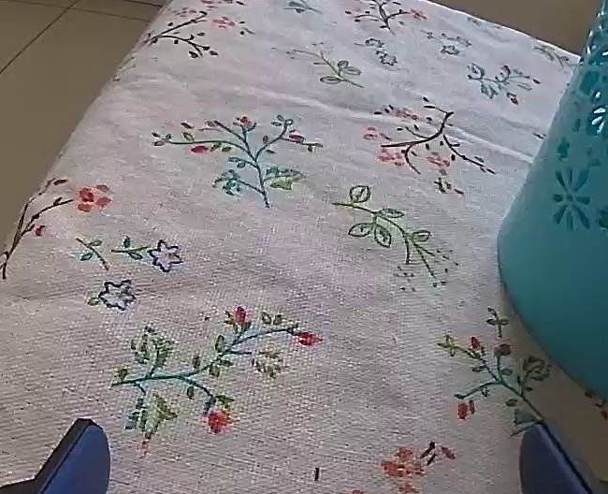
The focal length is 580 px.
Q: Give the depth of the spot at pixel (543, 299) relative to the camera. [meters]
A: 0.168 meters
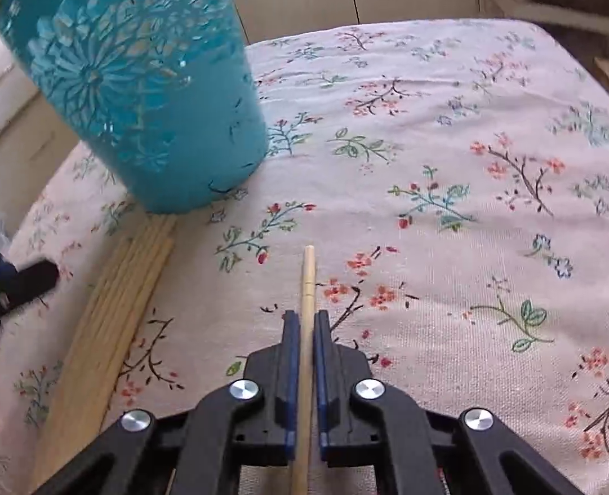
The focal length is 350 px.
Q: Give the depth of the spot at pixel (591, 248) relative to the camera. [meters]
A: 0.117 meters
